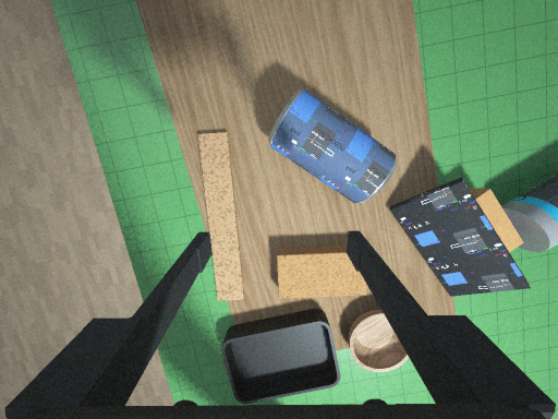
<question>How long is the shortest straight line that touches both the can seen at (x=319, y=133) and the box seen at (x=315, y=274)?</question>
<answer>2 inches</answer>
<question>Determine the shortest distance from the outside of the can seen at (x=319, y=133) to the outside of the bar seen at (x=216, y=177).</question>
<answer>2 inches</answer>
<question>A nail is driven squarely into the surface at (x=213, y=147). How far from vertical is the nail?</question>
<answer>0 deg</answer>
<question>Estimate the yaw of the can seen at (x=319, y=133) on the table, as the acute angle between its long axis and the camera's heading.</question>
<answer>54 deg</answer>
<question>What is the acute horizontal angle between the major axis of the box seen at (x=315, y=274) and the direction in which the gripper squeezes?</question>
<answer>2 deg</answer>
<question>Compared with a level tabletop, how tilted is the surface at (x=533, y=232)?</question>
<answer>90 deg</answer>
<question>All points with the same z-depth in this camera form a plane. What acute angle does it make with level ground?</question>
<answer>9 deg</answer>
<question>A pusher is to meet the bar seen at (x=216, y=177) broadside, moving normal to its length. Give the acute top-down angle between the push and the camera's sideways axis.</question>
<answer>1 deg</answer>
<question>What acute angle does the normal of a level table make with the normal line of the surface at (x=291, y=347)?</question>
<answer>0 deg</answer>
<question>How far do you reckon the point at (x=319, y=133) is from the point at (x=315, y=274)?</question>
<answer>6 inches</answer>
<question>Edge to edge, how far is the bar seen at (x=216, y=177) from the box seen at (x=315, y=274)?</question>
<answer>2 inches</answer>
